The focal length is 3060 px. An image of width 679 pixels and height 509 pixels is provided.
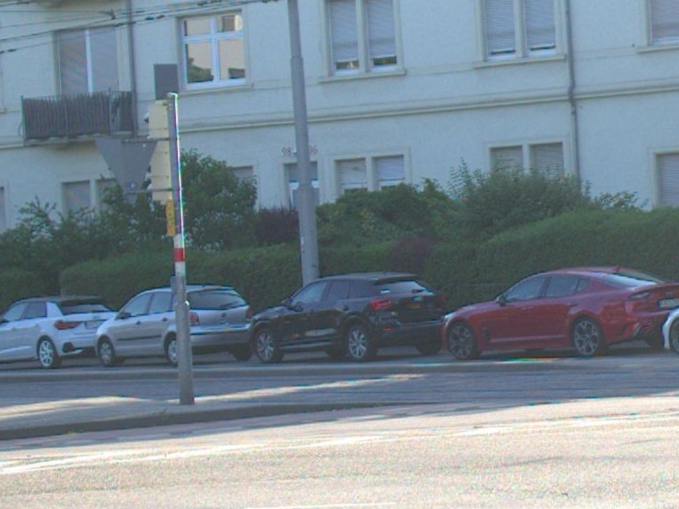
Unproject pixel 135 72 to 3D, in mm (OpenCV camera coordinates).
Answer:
(-5245, -4647, 79280)

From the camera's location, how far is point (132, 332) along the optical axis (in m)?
58.9

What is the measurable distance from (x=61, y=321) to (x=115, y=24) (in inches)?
783

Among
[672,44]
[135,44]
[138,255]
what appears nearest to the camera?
[138,255]

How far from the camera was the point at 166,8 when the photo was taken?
7845cm

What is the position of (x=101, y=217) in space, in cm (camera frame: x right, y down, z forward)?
(-532, -82, 6911)

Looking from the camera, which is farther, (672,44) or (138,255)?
(672,44)

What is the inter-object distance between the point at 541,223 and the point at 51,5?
2806 cm

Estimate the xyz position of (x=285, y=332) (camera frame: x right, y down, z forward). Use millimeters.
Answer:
(-974, 1403, 55260)

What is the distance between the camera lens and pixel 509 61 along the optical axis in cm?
7279

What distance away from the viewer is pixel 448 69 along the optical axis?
242 feet

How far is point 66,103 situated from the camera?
260 ft

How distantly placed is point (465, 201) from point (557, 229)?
21.1ft

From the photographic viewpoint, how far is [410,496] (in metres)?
17.2

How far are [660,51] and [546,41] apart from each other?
10.1 ft

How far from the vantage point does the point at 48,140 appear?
80403mm

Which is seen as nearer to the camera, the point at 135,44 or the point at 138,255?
the point at 138,255

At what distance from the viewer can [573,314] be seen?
4928 centimetres

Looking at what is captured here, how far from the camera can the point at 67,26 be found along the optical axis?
8016 cm

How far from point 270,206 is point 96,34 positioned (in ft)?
57.7

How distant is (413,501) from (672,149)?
54445 millimetres

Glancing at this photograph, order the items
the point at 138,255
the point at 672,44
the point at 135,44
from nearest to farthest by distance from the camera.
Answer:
1. the point at 138,255
2. the point at 672,44
3. the point at 135,44

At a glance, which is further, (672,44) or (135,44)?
(135,44)
